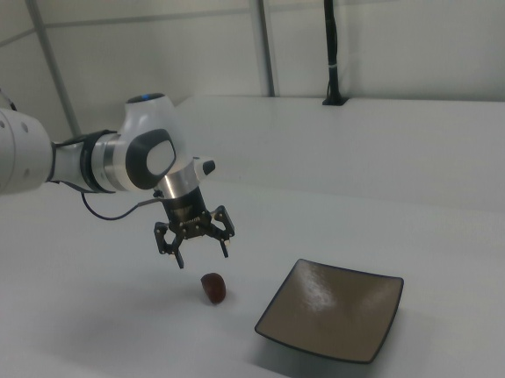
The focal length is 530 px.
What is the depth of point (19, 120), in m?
0.641
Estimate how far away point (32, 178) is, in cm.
65.1
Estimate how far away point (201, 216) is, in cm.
99.8
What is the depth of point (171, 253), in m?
1.035
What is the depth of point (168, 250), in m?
1.038
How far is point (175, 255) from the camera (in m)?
1.039
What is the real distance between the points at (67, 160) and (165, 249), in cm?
27.5
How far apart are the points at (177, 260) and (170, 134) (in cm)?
27.2
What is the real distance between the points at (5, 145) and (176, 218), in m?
0.407
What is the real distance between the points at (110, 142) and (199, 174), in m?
0.187
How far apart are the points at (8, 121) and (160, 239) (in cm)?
44.3
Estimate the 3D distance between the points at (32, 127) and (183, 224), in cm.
41.1
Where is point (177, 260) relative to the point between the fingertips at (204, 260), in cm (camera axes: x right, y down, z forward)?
-5.1, 0.0, -1.4
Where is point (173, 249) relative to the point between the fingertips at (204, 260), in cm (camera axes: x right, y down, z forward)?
-5.8, -2.3, -2.8
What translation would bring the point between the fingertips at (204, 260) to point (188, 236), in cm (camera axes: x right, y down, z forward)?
-2.9, -4.9, -4.0
